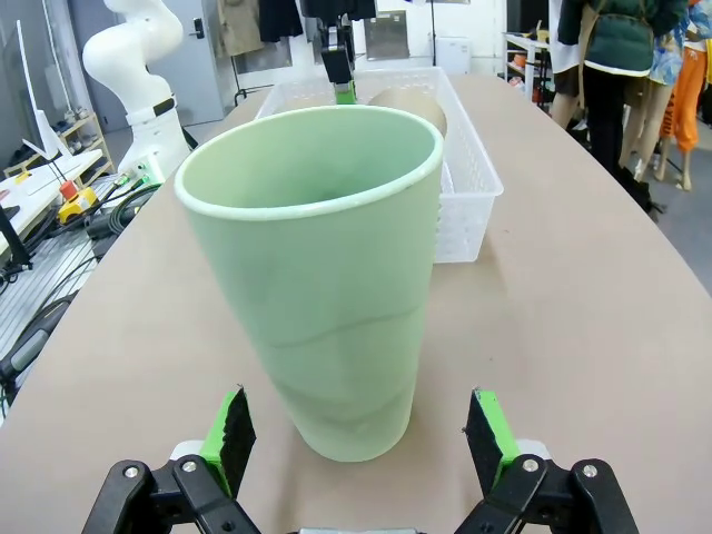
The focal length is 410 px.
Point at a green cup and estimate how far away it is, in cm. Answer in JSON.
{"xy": [317, 279], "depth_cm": 10.4}
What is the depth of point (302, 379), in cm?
14.1
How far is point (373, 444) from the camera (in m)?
0.19
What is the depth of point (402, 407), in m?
0.18
